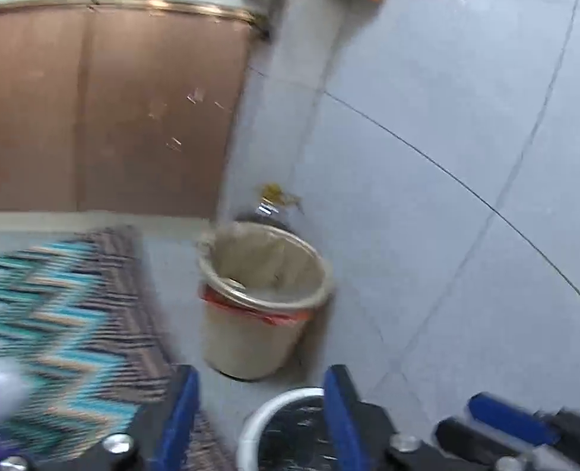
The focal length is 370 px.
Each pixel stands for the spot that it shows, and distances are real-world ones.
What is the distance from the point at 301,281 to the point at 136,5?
2.705 feet

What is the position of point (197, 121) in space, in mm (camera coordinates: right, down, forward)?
(-258, -334, 992)

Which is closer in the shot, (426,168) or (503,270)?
(503,270)

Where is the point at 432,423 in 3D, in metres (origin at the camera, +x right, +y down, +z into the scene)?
(0.221, 0.274, 0.466)

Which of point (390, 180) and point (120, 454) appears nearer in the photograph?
point (120, 454)

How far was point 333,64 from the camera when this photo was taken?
813mm

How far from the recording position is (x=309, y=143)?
913mm

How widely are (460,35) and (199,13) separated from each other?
2.180ft

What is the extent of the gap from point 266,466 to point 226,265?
0.463 meters

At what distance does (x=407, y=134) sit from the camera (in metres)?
0.582

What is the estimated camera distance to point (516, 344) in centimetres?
36.4

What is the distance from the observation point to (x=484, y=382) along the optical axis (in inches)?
15.63

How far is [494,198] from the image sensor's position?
419mm

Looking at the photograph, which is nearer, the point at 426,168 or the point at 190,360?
the point at 426,168

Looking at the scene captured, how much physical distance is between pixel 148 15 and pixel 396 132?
689mm

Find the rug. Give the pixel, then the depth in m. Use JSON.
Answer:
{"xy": [41, 306], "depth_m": 0.253}

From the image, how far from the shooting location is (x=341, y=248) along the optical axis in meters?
0.757

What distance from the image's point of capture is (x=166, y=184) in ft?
3.525
